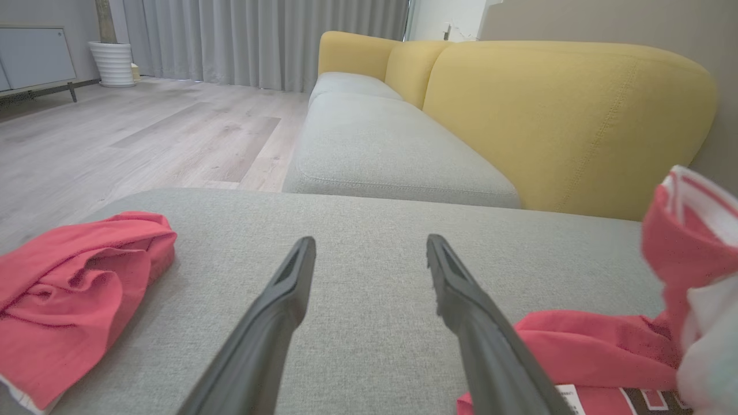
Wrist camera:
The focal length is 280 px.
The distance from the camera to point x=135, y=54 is 10.0 feet.
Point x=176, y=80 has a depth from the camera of 10.3 feet.
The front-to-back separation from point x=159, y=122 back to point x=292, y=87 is 5.4 feet.
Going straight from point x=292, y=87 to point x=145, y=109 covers 6.0 feet.
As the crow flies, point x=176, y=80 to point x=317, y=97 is 9.3 feet.
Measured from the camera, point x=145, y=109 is 6.6 feet away.
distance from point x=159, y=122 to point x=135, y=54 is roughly 7.2 feet
